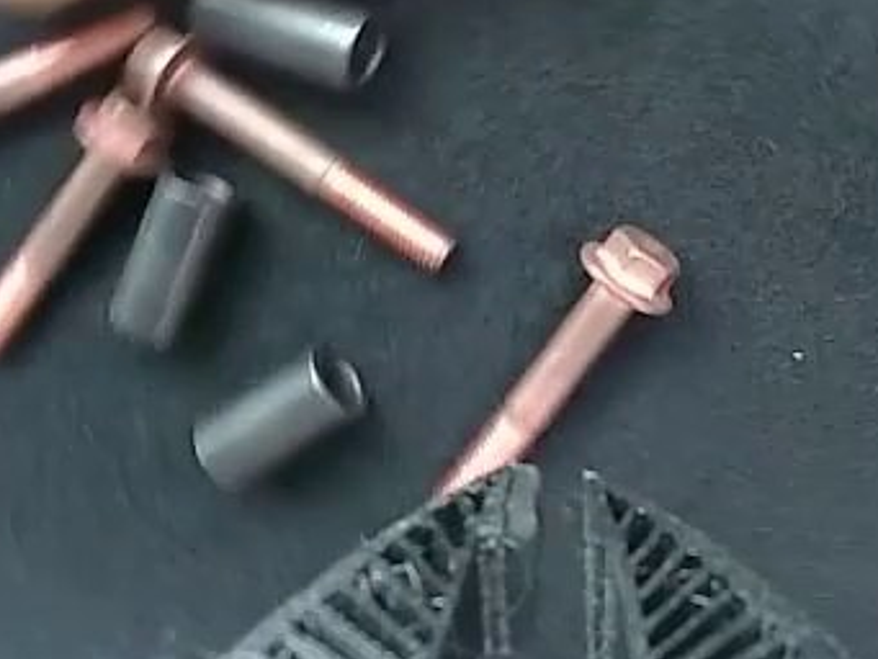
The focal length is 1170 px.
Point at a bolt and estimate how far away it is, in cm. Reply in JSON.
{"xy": [160, 73], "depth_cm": 23.3}
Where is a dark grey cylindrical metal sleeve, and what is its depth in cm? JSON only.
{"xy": [315, 395], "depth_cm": 24.4}
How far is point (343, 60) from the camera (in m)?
0.224
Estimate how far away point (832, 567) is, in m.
0.234
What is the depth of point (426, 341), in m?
0.252
